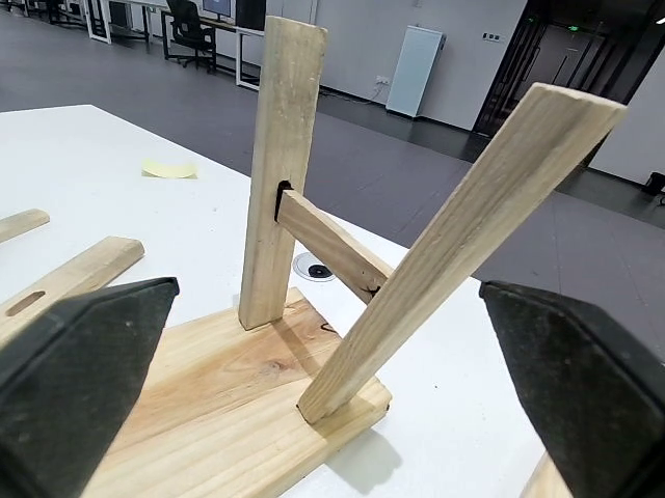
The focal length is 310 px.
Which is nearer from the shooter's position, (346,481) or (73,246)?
(346,481)

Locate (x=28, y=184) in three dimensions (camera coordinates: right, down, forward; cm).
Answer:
(-39.3, -10.8, 40.6)

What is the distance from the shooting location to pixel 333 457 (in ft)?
0.704

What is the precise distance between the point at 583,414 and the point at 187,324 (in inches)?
9.93

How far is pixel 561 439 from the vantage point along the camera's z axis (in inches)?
2.54

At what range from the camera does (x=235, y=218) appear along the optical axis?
44.4cm

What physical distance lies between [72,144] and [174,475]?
0.591 metres

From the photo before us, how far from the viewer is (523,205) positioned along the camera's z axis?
10.2cm

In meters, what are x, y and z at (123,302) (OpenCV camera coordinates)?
(-0.047, 0.008, 0.072)

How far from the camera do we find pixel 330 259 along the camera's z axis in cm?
17.7

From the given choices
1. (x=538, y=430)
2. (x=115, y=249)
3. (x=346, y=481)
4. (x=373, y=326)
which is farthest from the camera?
(x=115, y=249)

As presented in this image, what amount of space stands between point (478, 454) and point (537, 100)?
0.809ft

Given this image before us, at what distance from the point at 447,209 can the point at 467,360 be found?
24.9cm

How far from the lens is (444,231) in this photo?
11.4cm

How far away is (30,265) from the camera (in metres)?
0.302

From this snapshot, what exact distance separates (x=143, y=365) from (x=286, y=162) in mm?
144

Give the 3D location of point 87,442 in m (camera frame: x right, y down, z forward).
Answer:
(-0.047, 0.034, 0.060)

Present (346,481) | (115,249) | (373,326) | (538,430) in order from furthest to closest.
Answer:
(115,249)
(346,481)
(373,326)
(538,430)

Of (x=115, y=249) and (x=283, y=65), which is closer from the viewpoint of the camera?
(x=283, y=65)

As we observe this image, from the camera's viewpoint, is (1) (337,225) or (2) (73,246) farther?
(2) (73,246)

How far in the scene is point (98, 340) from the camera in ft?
0.209

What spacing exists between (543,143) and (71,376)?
0.404ft

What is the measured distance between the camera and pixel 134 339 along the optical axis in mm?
76
